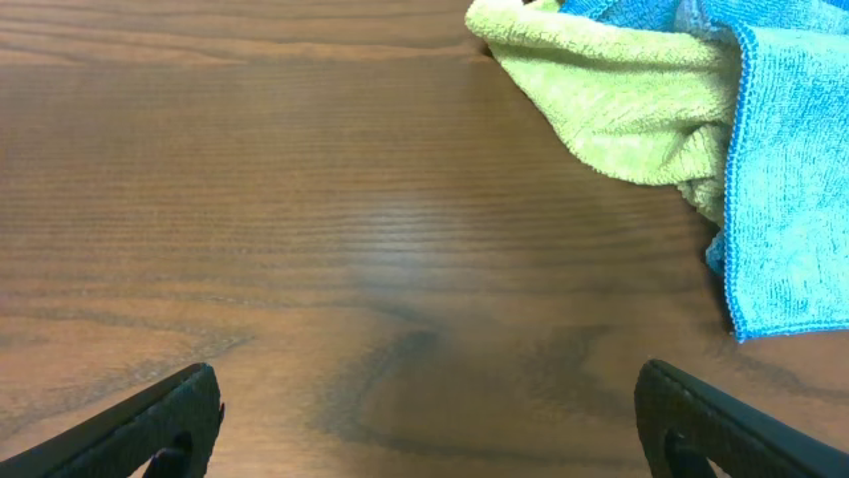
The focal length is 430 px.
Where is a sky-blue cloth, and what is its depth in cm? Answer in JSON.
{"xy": [779, 250], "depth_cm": 19.3}
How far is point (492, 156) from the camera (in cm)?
24.4
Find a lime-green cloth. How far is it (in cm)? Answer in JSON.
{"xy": [632, 88], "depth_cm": 21.8}
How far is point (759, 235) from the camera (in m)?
0.191
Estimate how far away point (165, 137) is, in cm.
24.3
